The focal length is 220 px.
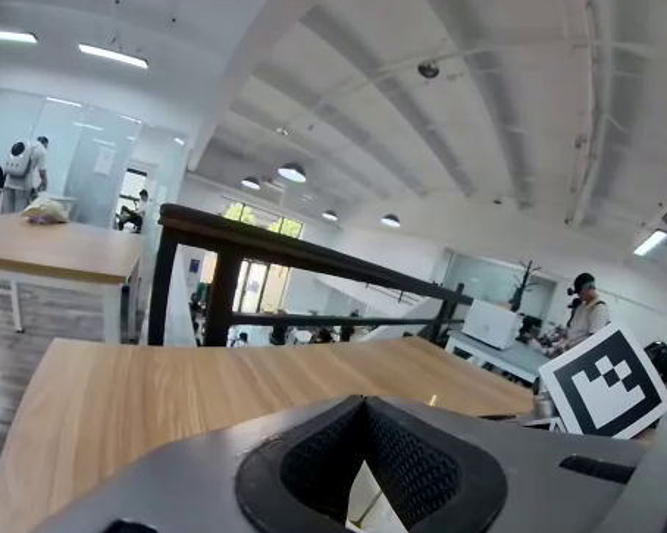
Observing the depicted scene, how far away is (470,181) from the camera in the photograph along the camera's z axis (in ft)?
14.328

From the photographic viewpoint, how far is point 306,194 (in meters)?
6.480

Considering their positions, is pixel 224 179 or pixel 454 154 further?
pixel 224 179

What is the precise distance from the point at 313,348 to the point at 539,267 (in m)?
5.258

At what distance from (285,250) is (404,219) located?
5.823 metres

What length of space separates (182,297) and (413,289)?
2245mm

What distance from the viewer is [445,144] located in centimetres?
359.9

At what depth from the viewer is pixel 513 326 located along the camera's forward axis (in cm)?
109.6

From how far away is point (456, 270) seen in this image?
16.445 feet

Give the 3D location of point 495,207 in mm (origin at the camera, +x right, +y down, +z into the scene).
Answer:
(3750, -1465, 4379)

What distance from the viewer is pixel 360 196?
6679 millimetres

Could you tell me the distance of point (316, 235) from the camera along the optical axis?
22.276ft

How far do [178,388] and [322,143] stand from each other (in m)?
5.277

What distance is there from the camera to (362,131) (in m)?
4.108

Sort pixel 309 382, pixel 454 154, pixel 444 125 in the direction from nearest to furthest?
pixel 309 382
pixel 444 125
pixel 454 154

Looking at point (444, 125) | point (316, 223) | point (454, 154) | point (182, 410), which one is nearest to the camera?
point (182, 410)

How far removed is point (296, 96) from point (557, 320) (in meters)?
6.753

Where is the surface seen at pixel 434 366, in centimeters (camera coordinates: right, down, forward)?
(32.9, 32.8, 64.0)

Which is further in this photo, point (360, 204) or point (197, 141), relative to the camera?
point (360, 204)

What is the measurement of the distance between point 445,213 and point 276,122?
441.3 cm

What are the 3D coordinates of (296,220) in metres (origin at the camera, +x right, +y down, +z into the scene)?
(-1.111, -1.352, 6.559)

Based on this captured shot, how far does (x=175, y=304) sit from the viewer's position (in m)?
1.884

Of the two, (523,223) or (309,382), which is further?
(523,223)
